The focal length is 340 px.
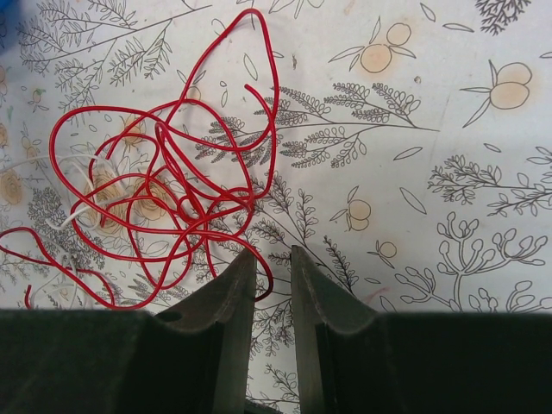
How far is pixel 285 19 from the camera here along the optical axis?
142mm

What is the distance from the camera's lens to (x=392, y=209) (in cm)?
13.7

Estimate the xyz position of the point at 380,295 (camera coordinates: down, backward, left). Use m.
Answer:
(0.037, -0.146, -0.045)

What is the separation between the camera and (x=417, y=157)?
130 mm

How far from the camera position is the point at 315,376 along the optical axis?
0.227 ft

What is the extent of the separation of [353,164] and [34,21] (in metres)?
0.221

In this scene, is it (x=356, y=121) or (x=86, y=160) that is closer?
(x=356, y=121)

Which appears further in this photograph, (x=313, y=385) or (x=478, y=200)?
(x=478, y=200)

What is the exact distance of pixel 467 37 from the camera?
0.379ft

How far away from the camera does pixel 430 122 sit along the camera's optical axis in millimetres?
125

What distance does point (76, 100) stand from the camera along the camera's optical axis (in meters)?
0.208

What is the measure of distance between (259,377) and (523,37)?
7.45 inches

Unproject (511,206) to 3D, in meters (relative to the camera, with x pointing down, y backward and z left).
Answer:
(-0.001, -0.119, -0.083)

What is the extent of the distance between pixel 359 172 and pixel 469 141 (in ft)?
0.136

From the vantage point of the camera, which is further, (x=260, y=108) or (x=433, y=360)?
(x=260, y=108)

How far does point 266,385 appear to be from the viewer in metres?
0.184

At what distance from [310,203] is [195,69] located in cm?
8.6
